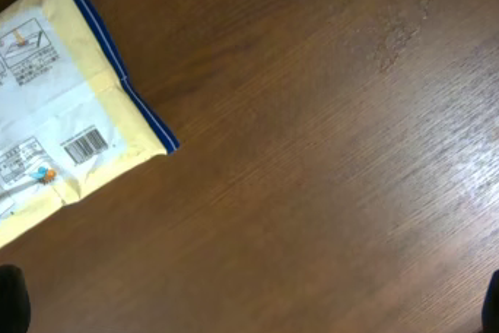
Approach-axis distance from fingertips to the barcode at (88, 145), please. Around 0.203 meters
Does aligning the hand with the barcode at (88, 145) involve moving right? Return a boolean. False
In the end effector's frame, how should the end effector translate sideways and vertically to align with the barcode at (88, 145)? Left by 0.110 meters / down by 0.073 meters
